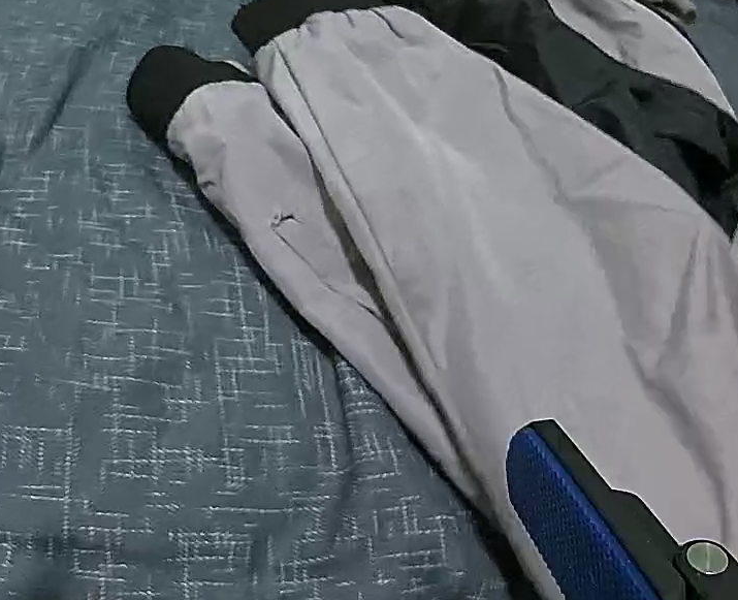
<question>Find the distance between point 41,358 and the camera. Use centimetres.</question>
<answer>19.1 centimetres.</answer>
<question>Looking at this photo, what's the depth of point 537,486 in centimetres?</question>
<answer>10.5 centimetres.</answer>
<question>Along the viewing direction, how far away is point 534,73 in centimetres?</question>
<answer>33.4 centimetres.</answer>
